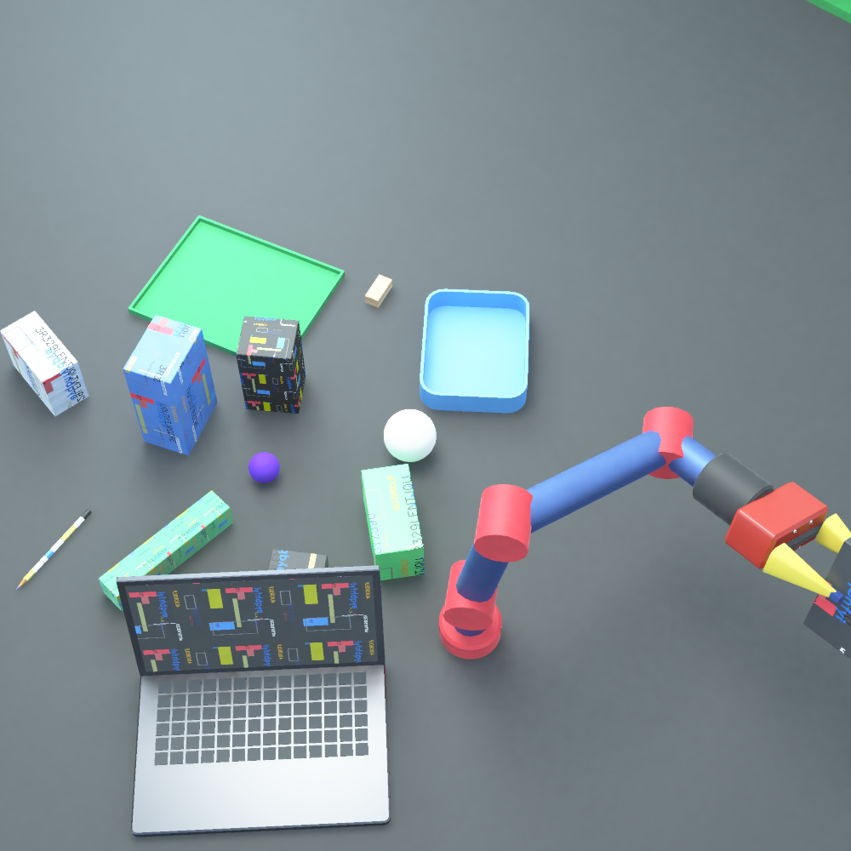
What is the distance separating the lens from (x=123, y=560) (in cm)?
198.4

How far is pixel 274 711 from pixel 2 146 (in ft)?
3.62

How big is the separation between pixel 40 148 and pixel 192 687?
1005 millimetres

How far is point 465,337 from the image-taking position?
2.23m

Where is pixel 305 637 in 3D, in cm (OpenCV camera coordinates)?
(-14.9, 26.4, 188.3)

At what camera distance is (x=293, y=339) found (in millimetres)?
2069

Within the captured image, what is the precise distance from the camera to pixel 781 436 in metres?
2.13

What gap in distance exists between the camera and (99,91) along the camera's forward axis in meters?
2.53

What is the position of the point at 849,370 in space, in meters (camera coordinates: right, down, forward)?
(0.616, -0.080, 2.197)

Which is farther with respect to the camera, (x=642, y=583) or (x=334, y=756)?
(x=642, y=583)

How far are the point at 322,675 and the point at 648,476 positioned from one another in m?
0.53

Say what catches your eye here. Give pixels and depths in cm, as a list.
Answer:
- ball (264, 467): 206.5 cm

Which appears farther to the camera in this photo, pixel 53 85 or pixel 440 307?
pixel 53 85

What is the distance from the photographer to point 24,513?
81.62 inches

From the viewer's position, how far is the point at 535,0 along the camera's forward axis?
2.64m

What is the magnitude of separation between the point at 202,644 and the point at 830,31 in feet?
5.02

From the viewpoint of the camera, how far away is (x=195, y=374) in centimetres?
205.4

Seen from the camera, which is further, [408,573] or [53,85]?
[53,85]
